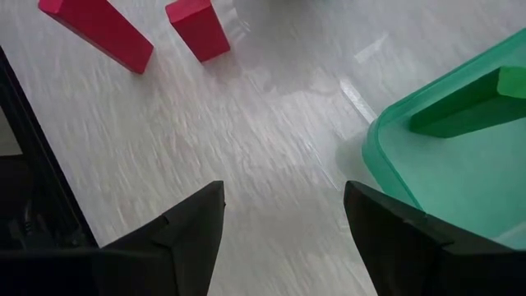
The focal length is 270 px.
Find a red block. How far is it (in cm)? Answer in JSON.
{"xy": [192, 16], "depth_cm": 18.1}
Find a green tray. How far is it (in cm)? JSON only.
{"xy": [455, 176], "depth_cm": 20.4}
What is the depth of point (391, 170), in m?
0.149
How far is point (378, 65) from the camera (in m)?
0.222
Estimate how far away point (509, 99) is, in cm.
12.1
